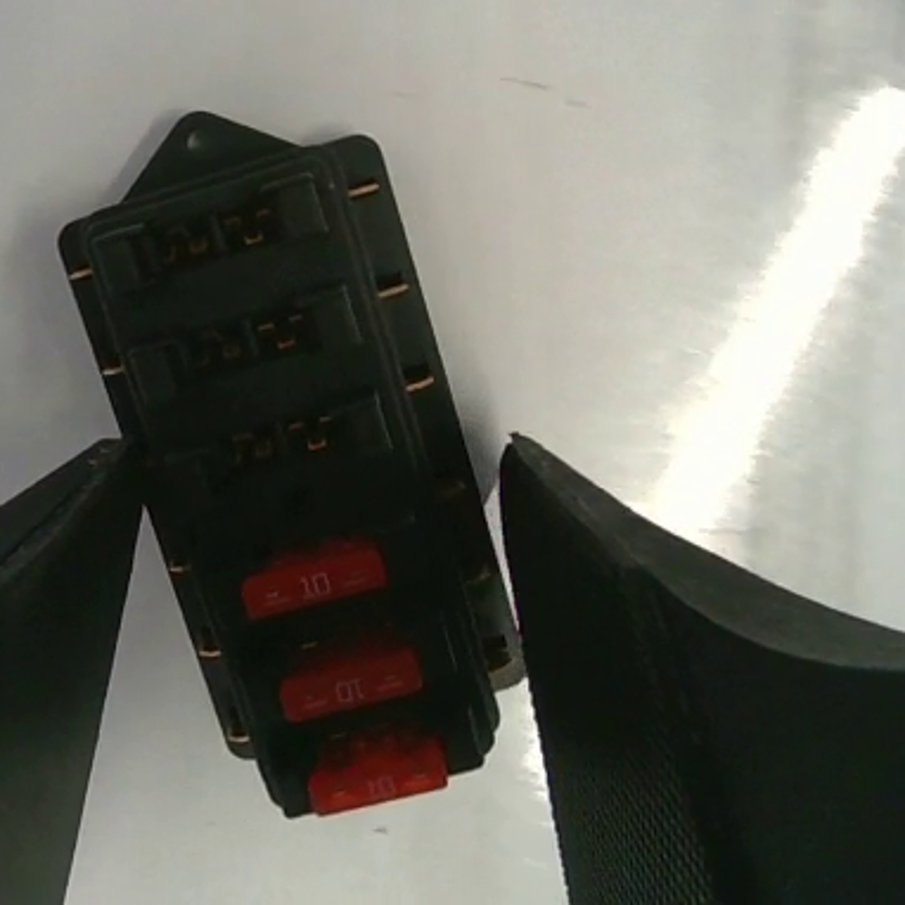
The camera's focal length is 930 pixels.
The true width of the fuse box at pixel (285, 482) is 4.9 centimeters.
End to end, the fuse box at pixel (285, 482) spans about 10.8 centimeters.
